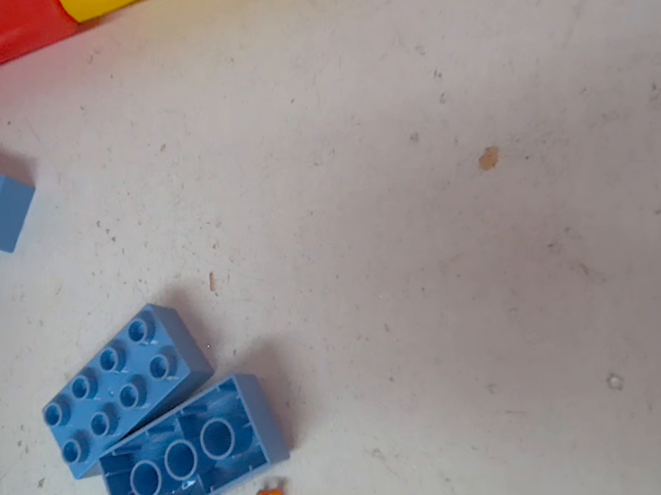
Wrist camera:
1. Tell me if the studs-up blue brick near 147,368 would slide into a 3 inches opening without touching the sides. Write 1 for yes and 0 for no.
1
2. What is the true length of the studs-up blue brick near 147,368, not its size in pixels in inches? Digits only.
2.6
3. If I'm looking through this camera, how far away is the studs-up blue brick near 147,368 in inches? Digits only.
8.5
